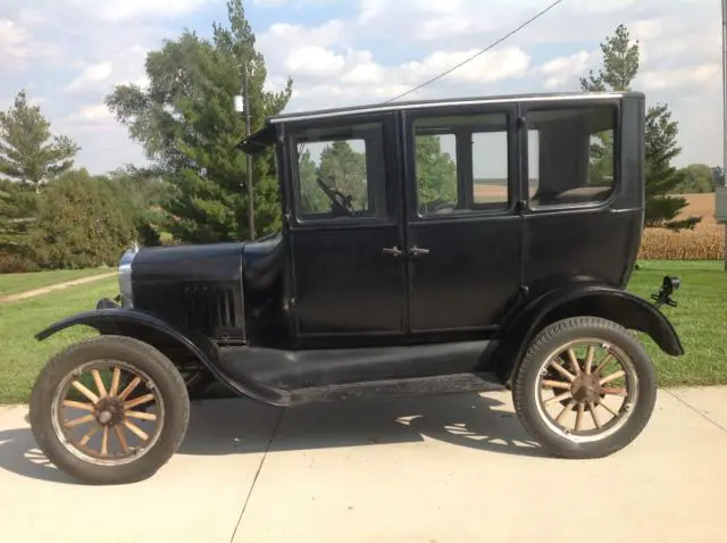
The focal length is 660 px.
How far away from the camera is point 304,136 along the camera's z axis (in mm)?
3771

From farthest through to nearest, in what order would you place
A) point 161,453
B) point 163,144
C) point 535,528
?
point 163,144 > point 161,453 > point 535,528

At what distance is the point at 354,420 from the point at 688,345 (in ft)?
11.3

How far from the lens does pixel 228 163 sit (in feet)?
70.6

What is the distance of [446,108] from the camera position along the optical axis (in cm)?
368

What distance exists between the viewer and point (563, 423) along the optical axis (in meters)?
4.18

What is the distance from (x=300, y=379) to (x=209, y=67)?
2223 centimetres

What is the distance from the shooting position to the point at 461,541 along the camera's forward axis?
9.47 feet

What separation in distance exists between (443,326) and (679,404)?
6.29 feet

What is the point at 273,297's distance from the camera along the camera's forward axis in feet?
12.8

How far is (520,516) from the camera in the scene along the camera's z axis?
3.07 meters

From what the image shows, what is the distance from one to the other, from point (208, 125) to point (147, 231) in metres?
5.96

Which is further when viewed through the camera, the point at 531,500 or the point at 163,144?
the point at 163,144

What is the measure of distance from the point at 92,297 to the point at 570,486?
10.3m

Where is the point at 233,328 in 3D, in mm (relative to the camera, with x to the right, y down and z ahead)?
(-781, 344, 3961)

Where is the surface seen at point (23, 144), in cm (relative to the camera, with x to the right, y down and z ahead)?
(-1879, -700, 3644)

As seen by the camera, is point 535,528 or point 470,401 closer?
point 535,528

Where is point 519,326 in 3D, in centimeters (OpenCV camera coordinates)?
(91, 32, 383)

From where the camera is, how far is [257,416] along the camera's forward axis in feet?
15.2

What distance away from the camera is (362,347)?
3.96 metres

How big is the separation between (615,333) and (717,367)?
2.26 m

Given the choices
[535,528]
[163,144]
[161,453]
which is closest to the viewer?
[535,528]

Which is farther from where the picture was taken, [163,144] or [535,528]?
[163,144]
